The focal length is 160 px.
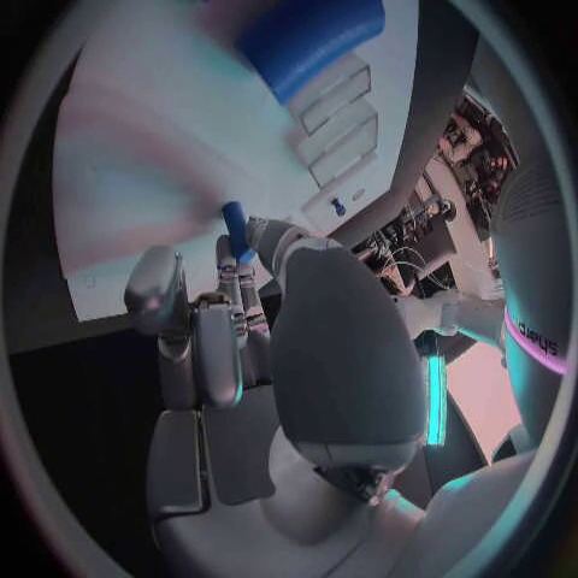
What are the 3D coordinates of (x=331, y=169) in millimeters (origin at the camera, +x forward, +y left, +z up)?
(129, -42, 86)

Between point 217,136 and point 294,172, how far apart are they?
81mm

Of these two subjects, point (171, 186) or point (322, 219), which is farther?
point (322, 219)

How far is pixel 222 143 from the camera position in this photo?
82 millimetres

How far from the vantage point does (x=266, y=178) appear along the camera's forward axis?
128 mm

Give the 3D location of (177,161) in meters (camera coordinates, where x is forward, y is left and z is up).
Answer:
(0.074, 0.065, 0.061)

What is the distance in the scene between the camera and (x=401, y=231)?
720 millimetres

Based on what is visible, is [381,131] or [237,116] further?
[381,131]

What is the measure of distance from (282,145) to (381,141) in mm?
128

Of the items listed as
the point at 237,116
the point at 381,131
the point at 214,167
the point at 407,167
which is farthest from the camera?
the point at 407,167

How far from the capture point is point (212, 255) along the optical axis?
0.605ft

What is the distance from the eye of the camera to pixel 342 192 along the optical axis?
19.5 cm

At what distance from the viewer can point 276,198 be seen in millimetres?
158

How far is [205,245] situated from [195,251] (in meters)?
0.012

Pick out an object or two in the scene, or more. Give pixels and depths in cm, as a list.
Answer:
- small blue peg (235,230): 11.2 cm

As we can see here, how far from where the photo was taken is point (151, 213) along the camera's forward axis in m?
0.087

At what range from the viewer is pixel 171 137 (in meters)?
0.060

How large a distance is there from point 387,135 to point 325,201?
105mm
